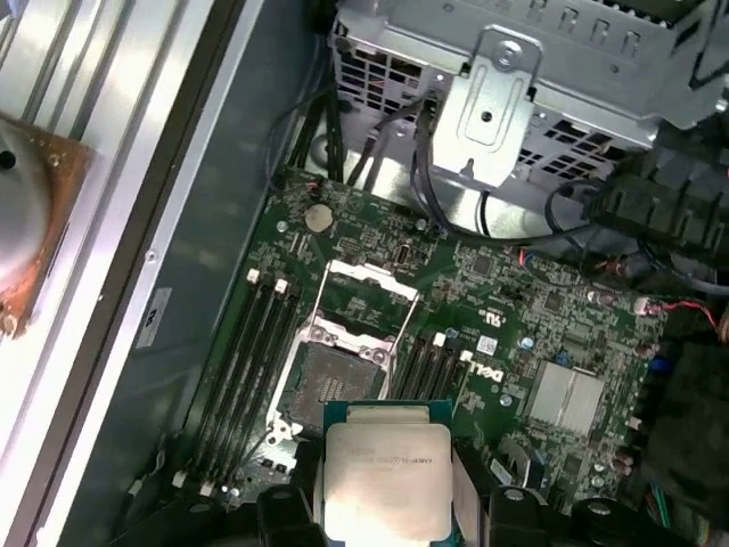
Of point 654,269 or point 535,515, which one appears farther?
point 654,269

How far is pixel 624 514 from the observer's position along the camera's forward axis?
10.1 cm

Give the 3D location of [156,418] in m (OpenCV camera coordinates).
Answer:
(-0.123, 0.084, 0.270)

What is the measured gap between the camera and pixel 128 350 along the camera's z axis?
6.91 inches

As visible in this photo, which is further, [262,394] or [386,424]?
[262,394]

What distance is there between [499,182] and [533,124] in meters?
0.057

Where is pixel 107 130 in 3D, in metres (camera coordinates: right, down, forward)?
(-0.198, -0.115, 0.349)

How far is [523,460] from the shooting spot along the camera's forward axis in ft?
0.866

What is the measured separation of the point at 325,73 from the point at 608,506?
1.049 feet

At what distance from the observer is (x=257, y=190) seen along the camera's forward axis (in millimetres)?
308

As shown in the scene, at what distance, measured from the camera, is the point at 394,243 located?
1.078 feet

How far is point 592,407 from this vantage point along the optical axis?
1.035 ft

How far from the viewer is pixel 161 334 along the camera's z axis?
0.229 meters

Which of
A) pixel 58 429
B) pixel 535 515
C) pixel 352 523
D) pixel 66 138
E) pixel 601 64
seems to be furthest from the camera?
pixel 66 138

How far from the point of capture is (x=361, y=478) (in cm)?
14.8

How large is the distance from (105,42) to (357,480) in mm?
381

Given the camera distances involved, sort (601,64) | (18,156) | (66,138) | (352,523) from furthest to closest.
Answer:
(66,138) → (18,156) → (601,64) → (352,523)

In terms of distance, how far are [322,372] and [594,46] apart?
0.262 m

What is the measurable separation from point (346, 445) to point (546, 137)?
23.4 cm

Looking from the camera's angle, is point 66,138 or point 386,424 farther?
point 66,138

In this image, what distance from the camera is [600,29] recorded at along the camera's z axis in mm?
252

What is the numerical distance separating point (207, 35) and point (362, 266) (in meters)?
0.181

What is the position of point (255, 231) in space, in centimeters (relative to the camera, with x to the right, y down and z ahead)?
(-7.7, -3.4, 32.9)
